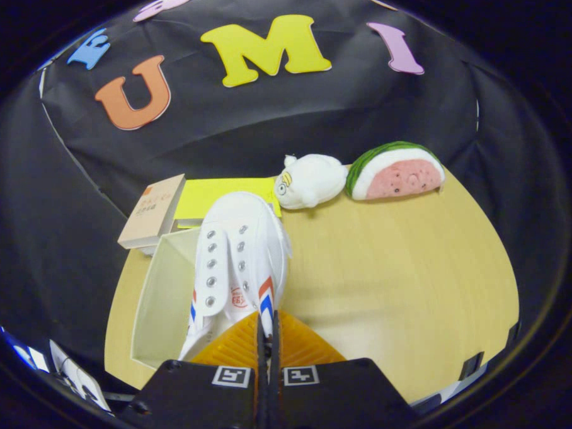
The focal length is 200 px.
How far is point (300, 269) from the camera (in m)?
0.42
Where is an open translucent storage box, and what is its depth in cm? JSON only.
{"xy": [156, 305], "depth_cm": 28.3}
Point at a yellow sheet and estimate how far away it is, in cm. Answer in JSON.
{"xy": [213, 193], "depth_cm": 52.0}
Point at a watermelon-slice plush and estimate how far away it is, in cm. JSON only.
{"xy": [395, 172], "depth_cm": 40.3}
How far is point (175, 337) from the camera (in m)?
0.29
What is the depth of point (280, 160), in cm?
70.8
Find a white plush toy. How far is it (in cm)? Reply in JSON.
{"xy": [309, 181], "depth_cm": 45.8}
